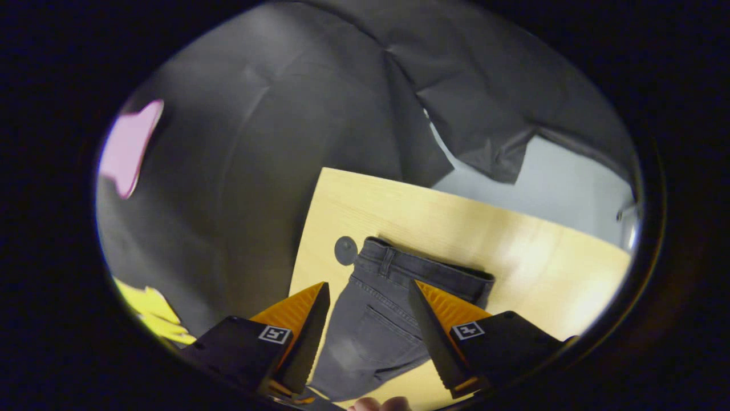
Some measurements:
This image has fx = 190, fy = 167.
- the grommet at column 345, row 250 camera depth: 0.303 meters
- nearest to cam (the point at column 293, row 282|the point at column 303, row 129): The point at column 303, row 129
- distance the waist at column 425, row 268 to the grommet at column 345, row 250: 0.150 meters
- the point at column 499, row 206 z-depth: 0.752 meters
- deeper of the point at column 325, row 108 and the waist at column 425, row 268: The point at column 325, row 108
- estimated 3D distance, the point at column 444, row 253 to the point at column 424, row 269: 0.035 meters
